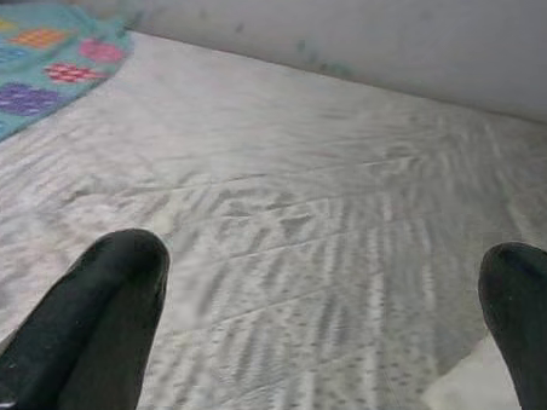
Operator: Give me the depth of the point at (x=452, y=221).
Robot: Depth: 81.2 centimetres.
Operator: what depth is the point at (x=217, y=296) at
Robot: The point at (x=217, y=296) sits about 57.3 centimetres away.
Operator: What is the depth value of the point at (x=333, y=198)?
Robot: The camera is 81.0 centimetres from the point at (x=333, y=198).
Operator: What depth would a depth sensor at the camera report for the point at (x=362, y=258)?
Robot: About 68.2 centimetres.
Operator: What's the camera-distance offset of the point at (x=121, y=22) beyond the point at (x=58, y=307)?
Robot: Looks like 133.7 centimetres.
Operator: Give me the range from the camera to the point at (x=384, y=369).
Robot: Maybe 51.7 centimetres.
Operator: how far is it the point at (x=384, y=369) to the point at (x=333, y=198)
Robot: Roughly 34.8 centimetres.
